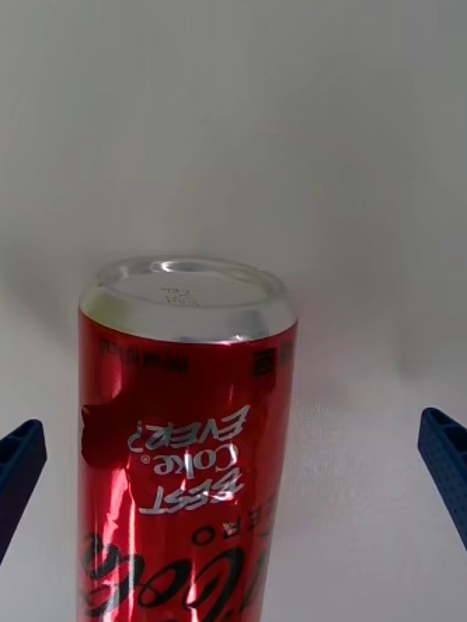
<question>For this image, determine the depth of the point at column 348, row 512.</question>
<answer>About 0.175 meters</answer>
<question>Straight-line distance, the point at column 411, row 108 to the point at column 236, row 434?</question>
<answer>About 0.091 meters</answer>
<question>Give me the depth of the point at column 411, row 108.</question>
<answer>About 0.136 meters</answer>
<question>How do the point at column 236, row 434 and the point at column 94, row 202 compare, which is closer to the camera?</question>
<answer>The point at column 236, row 434</answer>
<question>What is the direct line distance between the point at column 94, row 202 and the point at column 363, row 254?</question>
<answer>About 0.078 meters</answer>
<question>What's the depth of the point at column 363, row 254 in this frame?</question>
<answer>About 0.150 meters</answer>
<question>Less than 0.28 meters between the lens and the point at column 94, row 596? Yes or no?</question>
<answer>Yes</answer>
